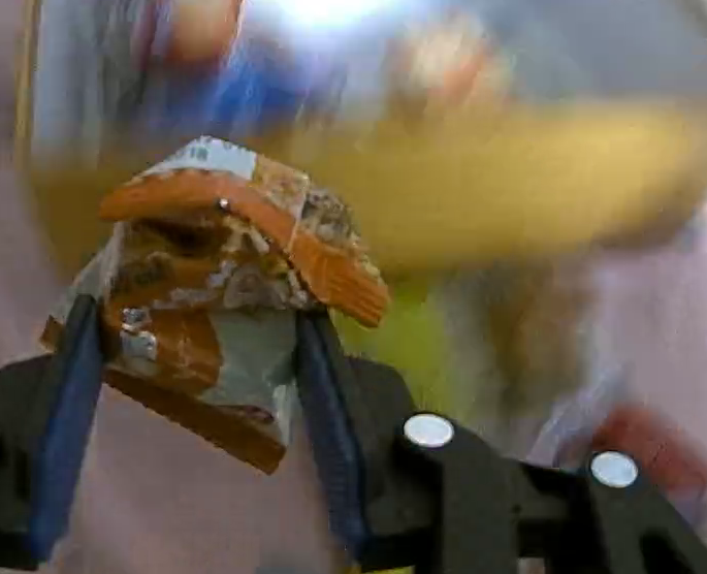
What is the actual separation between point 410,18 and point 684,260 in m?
0.223

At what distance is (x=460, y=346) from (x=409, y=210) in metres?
0.069

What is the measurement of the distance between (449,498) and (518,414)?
20.3cm

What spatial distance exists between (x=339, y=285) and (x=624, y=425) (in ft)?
0.710

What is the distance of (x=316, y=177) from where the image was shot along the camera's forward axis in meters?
0.197

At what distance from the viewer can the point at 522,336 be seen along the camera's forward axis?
0.256 meters

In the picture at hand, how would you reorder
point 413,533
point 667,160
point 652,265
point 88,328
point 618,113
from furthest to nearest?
point 652,265
point 667,160
point 618,113
point 88,328
point 413,533

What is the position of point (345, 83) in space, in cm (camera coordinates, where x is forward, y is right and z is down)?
(33.3, -0.3, -11.0)

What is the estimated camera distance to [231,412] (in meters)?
0.114

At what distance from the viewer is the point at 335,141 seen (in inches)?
7.25

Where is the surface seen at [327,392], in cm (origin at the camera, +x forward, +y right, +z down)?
(9.4, -0.3, 1.6)

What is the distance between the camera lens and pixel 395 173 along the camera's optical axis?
0.683 feet

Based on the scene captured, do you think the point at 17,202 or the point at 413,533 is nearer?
the point at 413,533

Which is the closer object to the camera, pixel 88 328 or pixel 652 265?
pixel 88 328

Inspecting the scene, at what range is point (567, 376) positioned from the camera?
0.262m

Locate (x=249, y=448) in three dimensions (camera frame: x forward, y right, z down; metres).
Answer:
(0.121, -0.019, 0.032)

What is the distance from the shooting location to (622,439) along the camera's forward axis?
27.1 cm

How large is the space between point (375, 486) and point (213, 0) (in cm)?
26.4

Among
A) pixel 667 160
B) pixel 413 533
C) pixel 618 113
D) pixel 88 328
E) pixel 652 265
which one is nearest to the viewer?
pixel 413 533

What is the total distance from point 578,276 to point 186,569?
0.220 m

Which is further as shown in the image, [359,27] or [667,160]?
[359,27]

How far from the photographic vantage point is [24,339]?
0.242m

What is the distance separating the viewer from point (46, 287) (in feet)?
0.834
